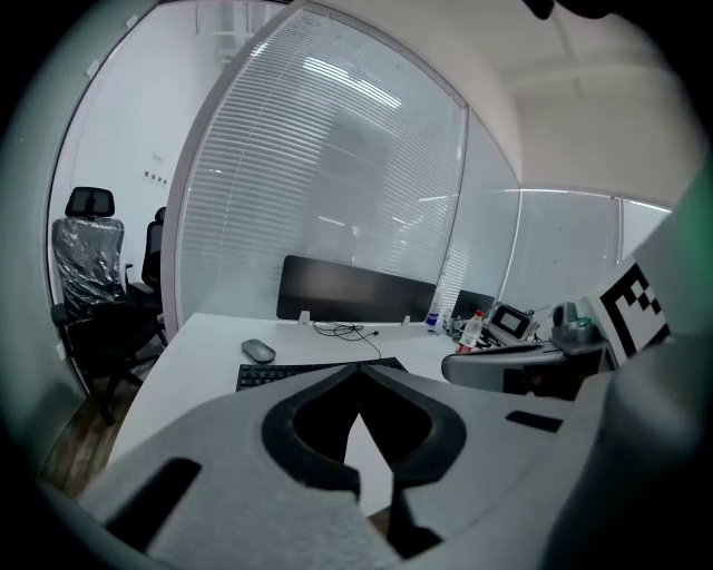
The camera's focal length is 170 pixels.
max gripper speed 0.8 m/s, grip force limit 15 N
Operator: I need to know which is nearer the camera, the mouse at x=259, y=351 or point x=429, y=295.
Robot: The mouse at x=259, y=351
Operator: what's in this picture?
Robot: A fisheye view over a gripper shows a white office desk with a keyboard and mouse on it, next to glass partitions with blinds.
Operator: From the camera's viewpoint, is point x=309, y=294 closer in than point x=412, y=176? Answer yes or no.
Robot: Yes
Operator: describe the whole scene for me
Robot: It's an office with glass partition walls and blinds, seen through a wide round lens with a gripper across the bottom. A pale desk holds a keyboard, a mouse, some dark cable and a low dark divider, with bottles and assorted gear to the right. On the left, black office chairs are visible past the edge of the partition.
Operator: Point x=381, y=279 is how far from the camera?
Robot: 72.7 cm
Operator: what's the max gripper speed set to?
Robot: The max gripper speed is set to 0.8 m/s.
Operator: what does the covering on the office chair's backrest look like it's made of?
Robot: Clear plastic wrap
